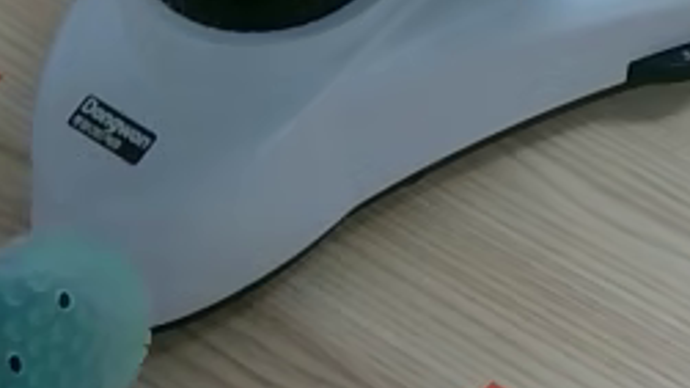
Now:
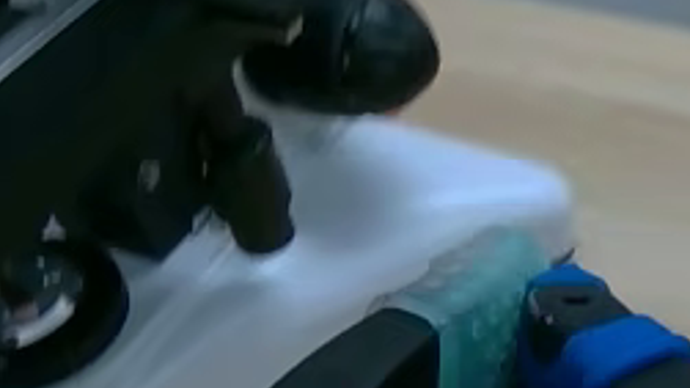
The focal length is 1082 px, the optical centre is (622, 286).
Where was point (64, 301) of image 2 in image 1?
out of view
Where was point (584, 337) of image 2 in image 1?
on the gripper
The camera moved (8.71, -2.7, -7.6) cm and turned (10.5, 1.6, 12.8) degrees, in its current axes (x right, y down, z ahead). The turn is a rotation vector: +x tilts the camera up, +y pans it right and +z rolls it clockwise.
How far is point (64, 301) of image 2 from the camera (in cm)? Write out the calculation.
In image 1: out of view, so can't triangulate
Estimated depth ≈ 36.4 cm
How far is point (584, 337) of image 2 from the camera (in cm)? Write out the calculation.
In image 1: it moves with the camera, so can't triangulate
Estimated depth ≈ 10.6 cm
